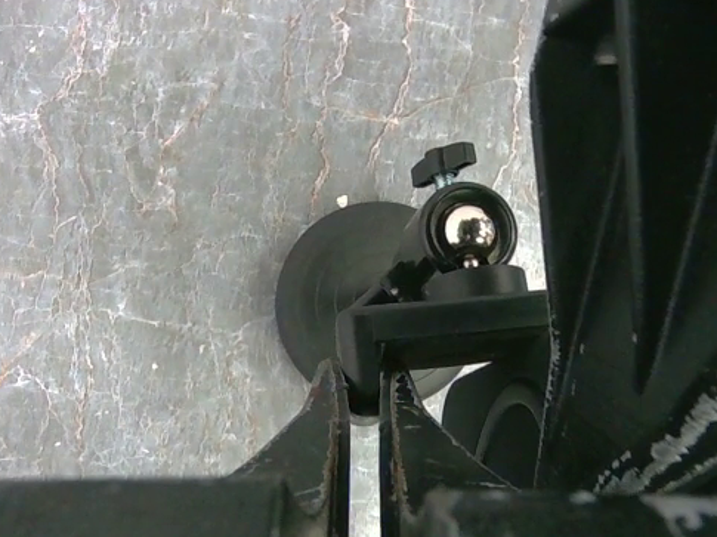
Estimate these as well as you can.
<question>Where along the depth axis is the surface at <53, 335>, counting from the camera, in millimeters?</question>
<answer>310 millimeters</answer>
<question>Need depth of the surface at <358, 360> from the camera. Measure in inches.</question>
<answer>5.1 inches</answer>
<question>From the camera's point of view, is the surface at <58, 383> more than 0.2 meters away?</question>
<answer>Yes</answer>
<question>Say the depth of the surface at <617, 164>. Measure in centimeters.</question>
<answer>8.6 centimeters</answer>
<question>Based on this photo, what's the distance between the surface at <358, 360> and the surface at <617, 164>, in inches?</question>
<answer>2.7 inches</answer>
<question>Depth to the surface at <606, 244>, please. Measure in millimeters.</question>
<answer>86 millimeters</answer>
